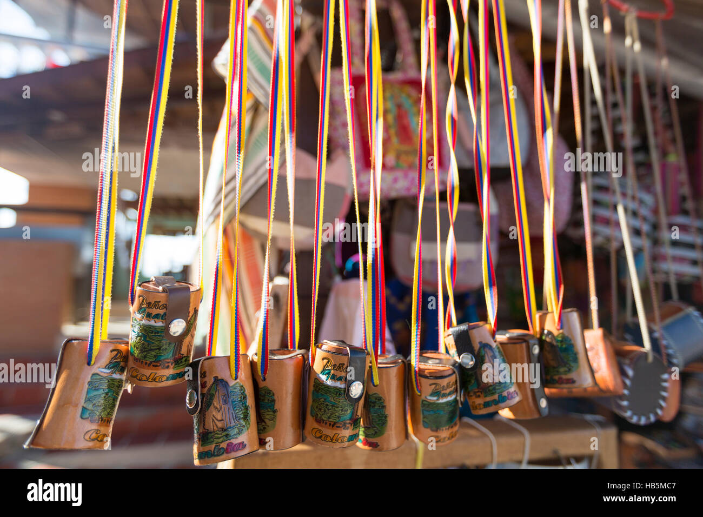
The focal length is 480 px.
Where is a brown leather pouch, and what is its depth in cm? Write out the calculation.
Position in the image: (82, 397)
Edge pixels: (58, 447), (112, 339)
Size in pixels = √((112 − 58)² + (447 − 339)²) = 121 px
Physical size ≈ 8.0 cm
Distance = focal length × physical size ÷ size in pixels = 480 × 8.0 ÷ 121 = 31.7 cm
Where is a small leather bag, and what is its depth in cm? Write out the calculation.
Position in the image: (336, 395)
Edge pixels: (330, 446), (342, 341)
Size in pixels = √((342 − 330)² + (446 − 341)²) = 106 px
Physical size ≈ 7.5 cm
Distance = focal length × physical size ÷ size in pixels = 480 × 7.5 ÷ 106 = 34.0 cm
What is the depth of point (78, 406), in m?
0.309
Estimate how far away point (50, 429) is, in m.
0.304
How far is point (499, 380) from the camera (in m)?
0.380
